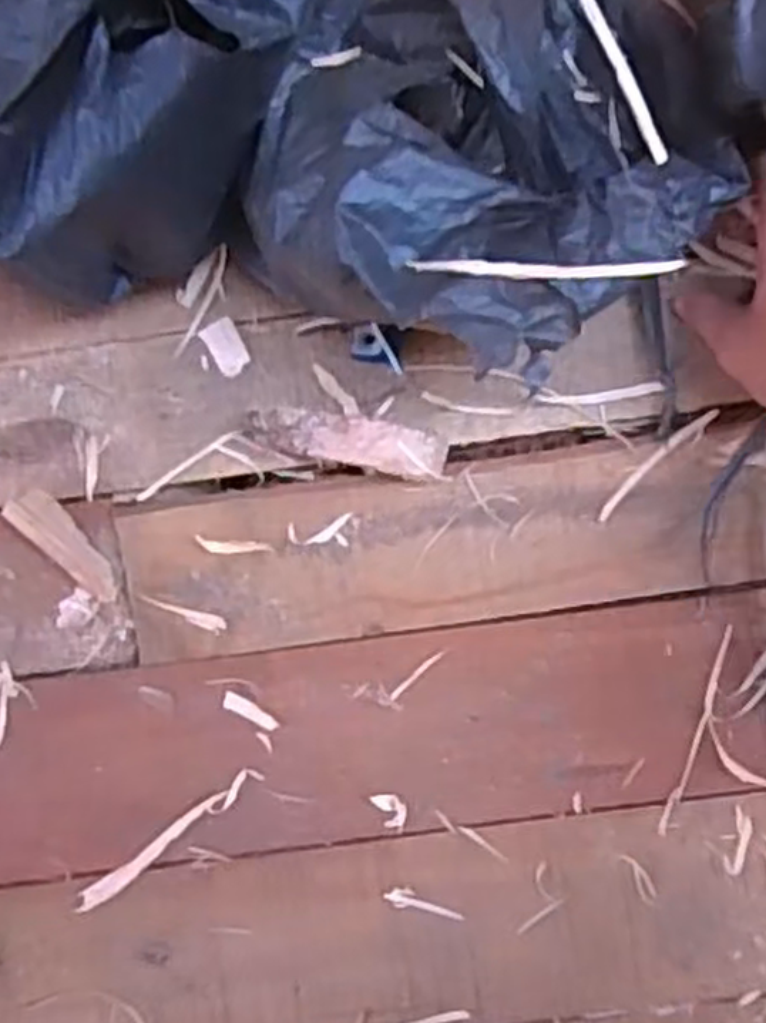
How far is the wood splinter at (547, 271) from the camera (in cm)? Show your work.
Opposite edges: (405, 265), (688, 265)
Real size ≈ 10.4 cm
Size in the image = 688 - 405 = 283 px
Focal length ≈ 1060 px
Distance = focal length × real size / size in the image = 1060 × 10.4 / 283 = 39.0 cm
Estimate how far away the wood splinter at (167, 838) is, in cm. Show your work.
Opposite edges: (76, 911), (258, 772)
Real size ≈ 10.0 cm
Size in the image = √((258 - 76)² + (911 - 772)²) = 229 px
Distance = focal length × real size / size in the image = 1060 × 10.0 / 229 = 46.3 cm
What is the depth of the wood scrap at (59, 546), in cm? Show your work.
Opposite edges: (8, 500), (116, 600)
Real size ≈ 6.5 cm
Size in the image = √((116 - 8)² + (600 - 500)²) = 147 px
Distance = focal length × real size / size in the image = 1060 × 6.5 / 147 = 46.9 cm
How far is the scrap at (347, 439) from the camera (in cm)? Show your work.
Opposite edges: (248, 419), (445, 460)
Real size ≈ 8.7 cm
Size in the image = √((445 - 248)² + (460 - 419)²) = 201 px
Distance = focal length × real size / size in the image = 1060 × 8.7 / 201 = 45.9 cm
